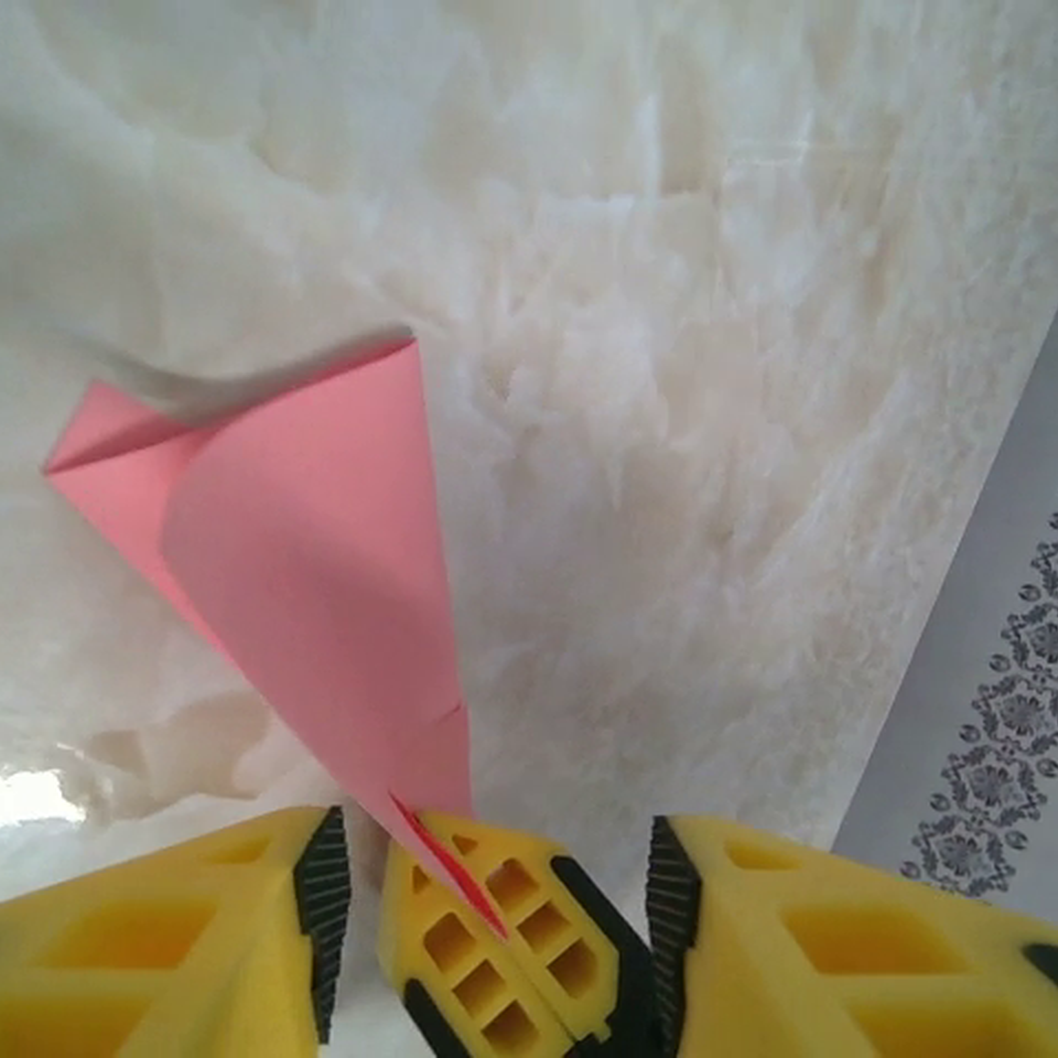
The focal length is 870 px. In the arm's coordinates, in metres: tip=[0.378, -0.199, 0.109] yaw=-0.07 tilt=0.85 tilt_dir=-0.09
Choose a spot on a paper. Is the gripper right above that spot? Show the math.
Paper: at (278, 519)
Where the gripper would land: (92, 569)
Gap right in the picture ≈ 0.037 m
Gap up in the picture ≈ -0.003 m
Picture right, in the arm's axes = (cos(yaw), sin(yaw)) = (cos(-0.07), sin(-0.07)) = (0.998, -0.070)
Picture up, in the arm's axes = (-sin(yaw), cos(yaw)) = (0.070, 0.998)
Move = gap right × picture right + gap up × picture up = 0.037 × (0.998, -0.070) + (-0.003) × (0.070, 0.998) = (0.037, -0.006) m
Goal = tip + move = (0.378, -0.199) + (0.037, -0.006) = (0.415, -0.205) m
Length of the move = √(0.037² + (-0.006)²) = 0.037 m
Lined up (within 0.02 m)? 0.037 ≥ 0.02, so no
